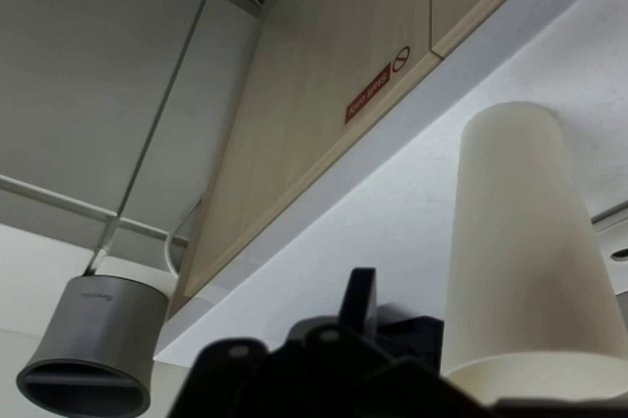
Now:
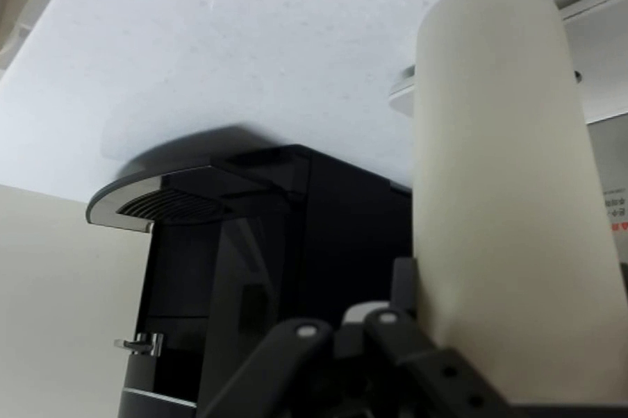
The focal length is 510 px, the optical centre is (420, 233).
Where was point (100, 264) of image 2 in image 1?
out of view
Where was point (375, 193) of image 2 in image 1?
hidden
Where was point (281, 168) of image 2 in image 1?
[413, 335]
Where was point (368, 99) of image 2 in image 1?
hidden
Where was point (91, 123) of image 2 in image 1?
[278, 314]
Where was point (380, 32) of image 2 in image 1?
hidden
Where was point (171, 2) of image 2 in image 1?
[364, 235]
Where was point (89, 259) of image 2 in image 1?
out of view
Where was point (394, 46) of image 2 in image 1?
hidden
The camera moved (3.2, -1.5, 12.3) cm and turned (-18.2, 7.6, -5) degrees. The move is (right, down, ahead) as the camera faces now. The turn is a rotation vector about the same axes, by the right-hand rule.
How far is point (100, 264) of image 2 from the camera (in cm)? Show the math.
In image 1: out of view, so can't triangulate
Depth ≈ 100.2 cm
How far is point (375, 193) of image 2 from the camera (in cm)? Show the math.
In image 1: hidden, so can't triangulate
Depth ≈ 47.5 cm
